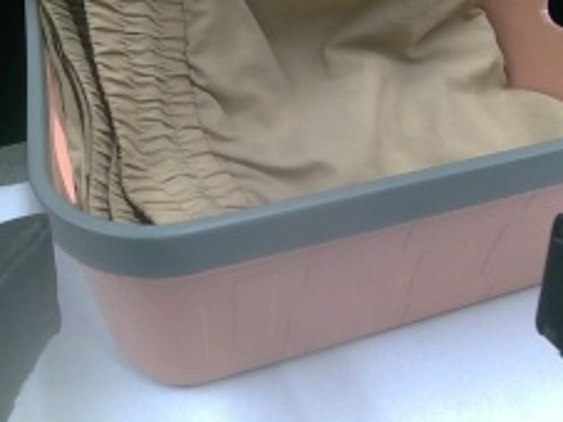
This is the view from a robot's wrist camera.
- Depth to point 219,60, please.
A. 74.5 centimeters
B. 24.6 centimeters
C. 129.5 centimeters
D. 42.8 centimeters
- B
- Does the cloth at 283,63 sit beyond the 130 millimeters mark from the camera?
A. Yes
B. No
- A
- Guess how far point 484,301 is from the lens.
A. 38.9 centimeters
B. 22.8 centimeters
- B
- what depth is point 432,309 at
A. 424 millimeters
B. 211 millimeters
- B
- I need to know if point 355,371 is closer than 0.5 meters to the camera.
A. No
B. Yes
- B
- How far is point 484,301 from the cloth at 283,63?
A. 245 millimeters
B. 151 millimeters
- B
